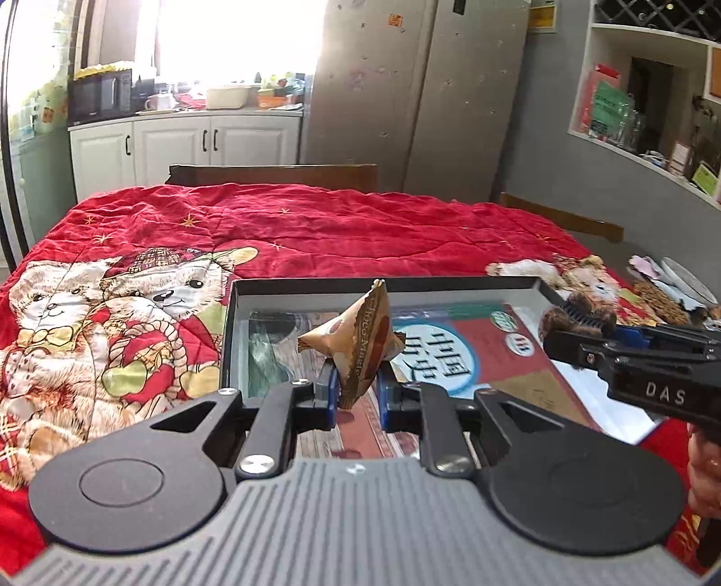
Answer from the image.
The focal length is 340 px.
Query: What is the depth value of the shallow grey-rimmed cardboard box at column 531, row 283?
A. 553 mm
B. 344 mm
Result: B
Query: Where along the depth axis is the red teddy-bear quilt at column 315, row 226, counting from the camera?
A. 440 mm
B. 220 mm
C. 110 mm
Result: A
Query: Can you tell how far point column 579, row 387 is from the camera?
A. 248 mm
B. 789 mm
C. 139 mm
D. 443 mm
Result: A
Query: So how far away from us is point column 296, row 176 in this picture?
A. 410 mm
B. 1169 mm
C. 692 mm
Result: C
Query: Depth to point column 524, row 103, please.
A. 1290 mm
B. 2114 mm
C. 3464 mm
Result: A
